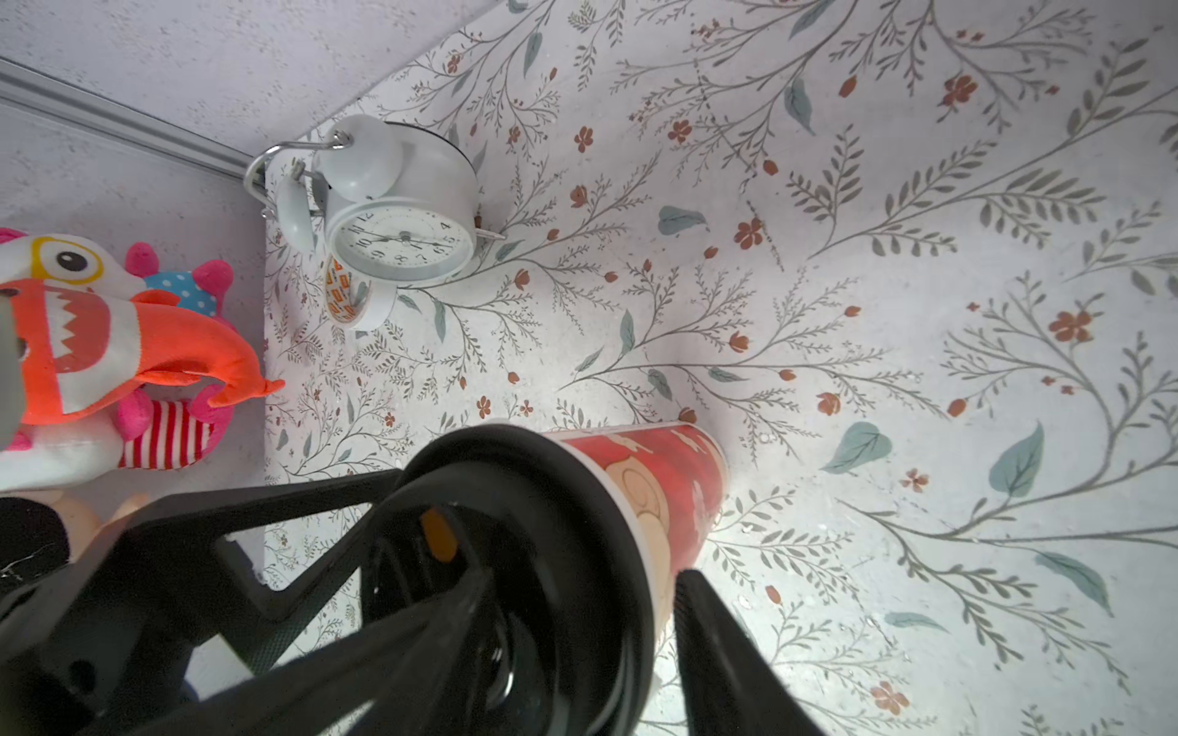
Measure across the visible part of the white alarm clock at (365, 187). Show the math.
True size ≈ 13.3 cm
Edges: (329, 132), (429, 284)
Size in pixels = √((429 − 329)² + (284 − 132)²) = 182 px
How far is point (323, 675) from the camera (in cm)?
7.1
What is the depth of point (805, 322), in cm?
23.1
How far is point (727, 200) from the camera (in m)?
0.254
